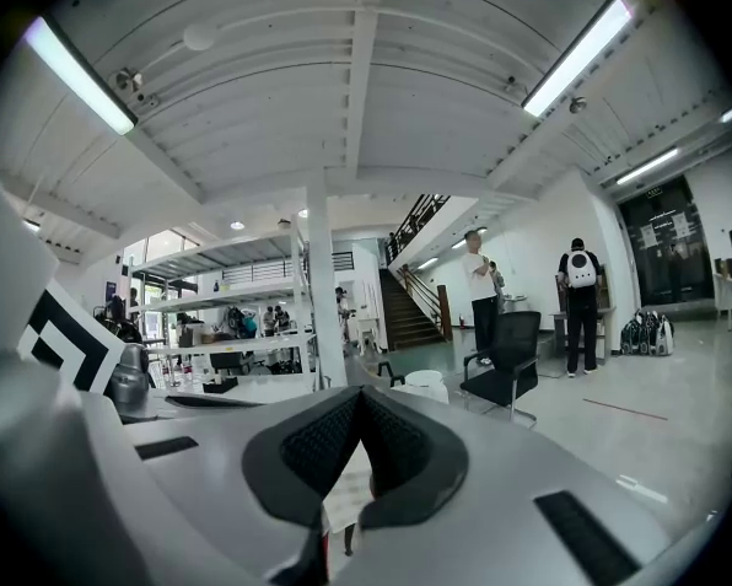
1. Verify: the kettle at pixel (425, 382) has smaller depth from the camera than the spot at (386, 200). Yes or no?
yes
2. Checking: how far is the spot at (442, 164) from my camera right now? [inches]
Maybe 79.4 in.
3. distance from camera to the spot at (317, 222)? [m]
Roughly 1.832 m from the viewpoint.
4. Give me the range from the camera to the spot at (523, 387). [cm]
Around 105.0 cm.
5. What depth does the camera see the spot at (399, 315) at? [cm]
It's roughly 413.4 cm from the lens.
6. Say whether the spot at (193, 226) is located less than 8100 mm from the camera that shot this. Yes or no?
yes
